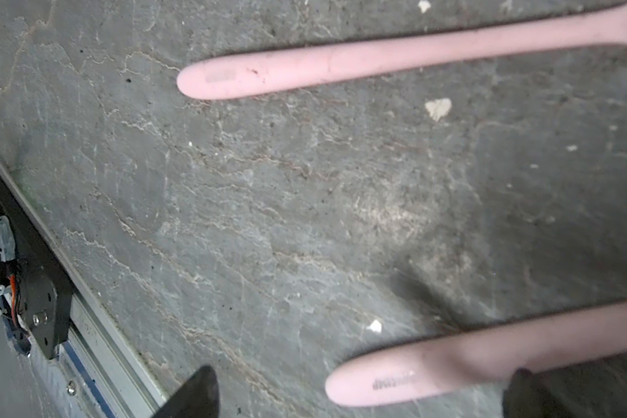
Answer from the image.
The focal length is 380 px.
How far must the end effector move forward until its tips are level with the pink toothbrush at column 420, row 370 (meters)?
That'd be 0.018 meters.

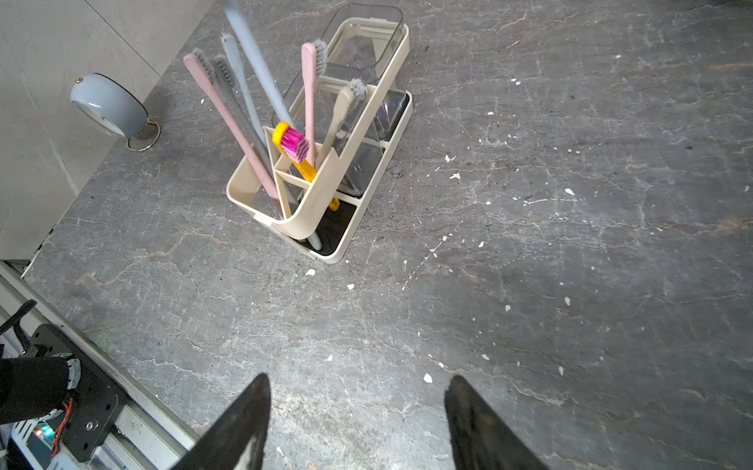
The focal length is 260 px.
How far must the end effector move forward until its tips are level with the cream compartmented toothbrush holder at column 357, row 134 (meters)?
That'd be 0.196 meters.

